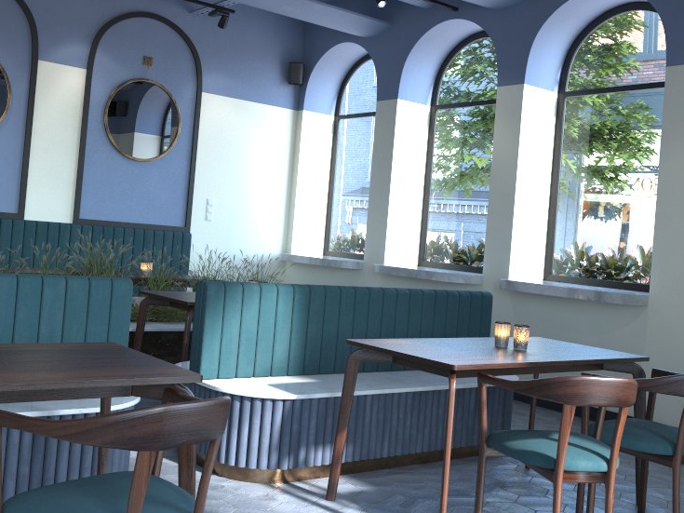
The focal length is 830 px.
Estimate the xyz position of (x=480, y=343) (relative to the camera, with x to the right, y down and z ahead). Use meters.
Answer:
(0.70, 0.44, 4.25)

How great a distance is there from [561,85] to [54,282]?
5.19m

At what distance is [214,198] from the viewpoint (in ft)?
29.6

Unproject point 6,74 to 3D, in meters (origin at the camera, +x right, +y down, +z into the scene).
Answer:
(-3.12, -1.70, 7.53)

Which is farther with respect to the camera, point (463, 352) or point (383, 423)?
point (383, 423)

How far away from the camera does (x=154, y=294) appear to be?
17.9 ft

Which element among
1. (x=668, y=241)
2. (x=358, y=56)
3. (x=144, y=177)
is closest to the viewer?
(x=668, y=241)

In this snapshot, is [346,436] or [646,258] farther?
[646,258]

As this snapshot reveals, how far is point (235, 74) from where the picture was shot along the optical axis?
9.09 metres

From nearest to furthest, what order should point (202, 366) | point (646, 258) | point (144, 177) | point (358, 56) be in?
point (202, 366)
point (646, 258)
point (144, 177)
point (358, 56)

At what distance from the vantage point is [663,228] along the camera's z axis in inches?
239

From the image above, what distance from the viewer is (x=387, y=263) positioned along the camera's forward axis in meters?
8.39

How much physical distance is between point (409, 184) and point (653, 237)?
2930 mm

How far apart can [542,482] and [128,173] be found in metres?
5.43

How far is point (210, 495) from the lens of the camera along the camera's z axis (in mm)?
3824

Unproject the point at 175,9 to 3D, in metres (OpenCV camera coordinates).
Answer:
(-1.76, -2.61, 8.57)

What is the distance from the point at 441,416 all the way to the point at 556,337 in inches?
91.7

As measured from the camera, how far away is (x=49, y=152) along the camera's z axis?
7.85 m

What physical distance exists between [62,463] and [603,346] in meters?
4.37

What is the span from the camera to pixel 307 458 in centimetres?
415

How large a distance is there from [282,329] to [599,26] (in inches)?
172

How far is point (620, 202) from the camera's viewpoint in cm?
690

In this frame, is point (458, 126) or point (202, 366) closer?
point (202, 366)
